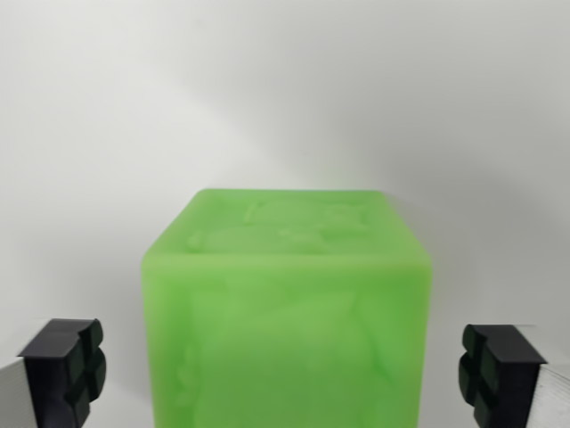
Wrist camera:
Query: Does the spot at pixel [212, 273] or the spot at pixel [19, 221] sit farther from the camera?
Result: spot at pixel [19, 221]
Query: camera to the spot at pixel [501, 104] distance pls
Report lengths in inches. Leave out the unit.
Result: 4.9
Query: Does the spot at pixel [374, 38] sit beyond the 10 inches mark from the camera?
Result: no
